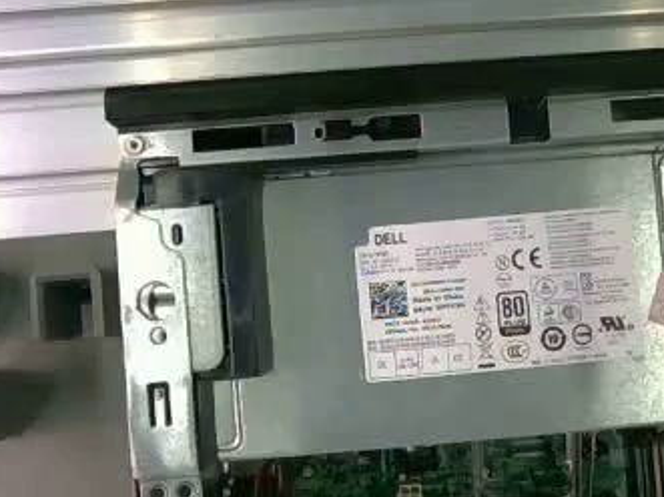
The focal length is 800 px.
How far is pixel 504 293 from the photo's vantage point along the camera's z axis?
21.8 cm

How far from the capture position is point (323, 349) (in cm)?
21.8

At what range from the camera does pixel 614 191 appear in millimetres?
219

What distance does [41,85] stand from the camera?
0.391m

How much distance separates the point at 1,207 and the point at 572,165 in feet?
0.915

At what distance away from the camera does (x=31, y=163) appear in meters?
0.387

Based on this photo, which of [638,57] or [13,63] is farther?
[13,63]

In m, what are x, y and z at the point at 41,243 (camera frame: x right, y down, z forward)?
(-0.135, -0.002, 0.378)

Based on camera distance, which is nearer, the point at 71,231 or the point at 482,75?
the point at 482,75

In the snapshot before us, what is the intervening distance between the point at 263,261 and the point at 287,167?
0.087ft

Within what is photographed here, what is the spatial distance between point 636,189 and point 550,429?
0.233 ft

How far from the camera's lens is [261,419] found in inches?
8.52

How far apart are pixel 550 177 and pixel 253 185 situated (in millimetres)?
82

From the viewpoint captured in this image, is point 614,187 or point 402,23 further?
point 402,23

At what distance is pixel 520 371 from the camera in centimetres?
21.6

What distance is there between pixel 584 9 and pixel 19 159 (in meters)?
0.283

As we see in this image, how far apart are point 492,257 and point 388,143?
0.140 ft

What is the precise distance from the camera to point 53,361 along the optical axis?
372mm

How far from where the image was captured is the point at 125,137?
0.708 ft

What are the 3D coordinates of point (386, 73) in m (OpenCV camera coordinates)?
(0.014, -0.046, 0.211)

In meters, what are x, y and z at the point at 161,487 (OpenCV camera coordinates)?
(-0.043, 0.061, 0.203)
